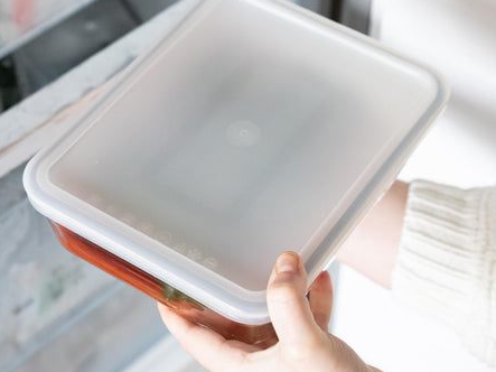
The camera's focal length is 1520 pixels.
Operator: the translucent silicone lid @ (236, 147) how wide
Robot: 183 mm.
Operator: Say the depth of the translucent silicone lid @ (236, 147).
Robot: 969 mm.
